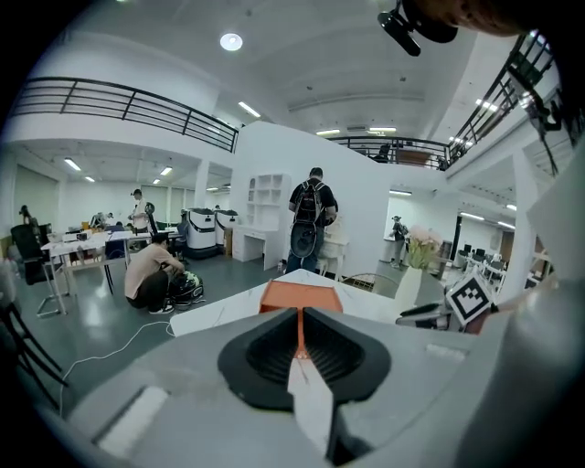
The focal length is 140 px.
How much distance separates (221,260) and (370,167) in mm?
3212

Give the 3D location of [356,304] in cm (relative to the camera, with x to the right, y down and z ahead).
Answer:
(25.0, 28.1, 51.1)

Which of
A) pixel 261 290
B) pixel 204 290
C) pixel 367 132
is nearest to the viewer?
pixel 261 290

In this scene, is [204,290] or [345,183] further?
[345,183]

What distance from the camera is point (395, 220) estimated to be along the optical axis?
363.0 centimetres

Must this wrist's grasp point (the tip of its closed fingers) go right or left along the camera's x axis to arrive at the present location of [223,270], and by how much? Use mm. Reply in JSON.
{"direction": "left", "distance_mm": 1258}

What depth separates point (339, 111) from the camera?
158.45 inches

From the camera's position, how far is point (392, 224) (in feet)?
12.318

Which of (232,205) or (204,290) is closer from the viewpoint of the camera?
(204,290)

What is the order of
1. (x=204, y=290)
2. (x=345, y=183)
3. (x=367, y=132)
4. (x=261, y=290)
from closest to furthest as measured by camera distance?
(x=261, y=290) → (x=204, y=290) → (x=345, y=183) → (x=367, y=132)

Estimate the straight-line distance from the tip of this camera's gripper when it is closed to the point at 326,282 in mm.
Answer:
629

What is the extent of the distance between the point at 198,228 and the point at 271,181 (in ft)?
5.692

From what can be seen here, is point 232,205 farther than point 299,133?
Yes

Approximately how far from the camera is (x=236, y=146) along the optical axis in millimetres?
3196

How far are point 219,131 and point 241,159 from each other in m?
1.254

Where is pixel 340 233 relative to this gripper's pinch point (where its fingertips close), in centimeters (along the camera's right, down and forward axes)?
(75.0, -11.2, 215.6)

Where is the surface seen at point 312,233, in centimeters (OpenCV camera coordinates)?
(20.3, -4.3, 168.2)

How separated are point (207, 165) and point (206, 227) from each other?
1.589m

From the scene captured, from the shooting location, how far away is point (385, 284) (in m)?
2.305

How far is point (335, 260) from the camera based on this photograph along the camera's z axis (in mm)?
2240

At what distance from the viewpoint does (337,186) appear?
2194 mm

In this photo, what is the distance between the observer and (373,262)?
2.111 metres

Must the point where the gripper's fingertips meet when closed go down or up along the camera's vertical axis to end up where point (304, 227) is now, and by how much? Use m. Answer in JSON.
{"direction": "up", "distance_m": 0.175}

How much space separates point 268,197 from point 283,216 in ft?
1.770

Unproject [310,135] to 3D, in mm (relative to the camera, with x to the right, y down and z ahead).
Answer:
(280, -1932, 2273)

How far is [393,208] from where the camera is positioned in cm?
368.8

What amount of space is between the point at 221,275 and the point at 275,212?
1534mm
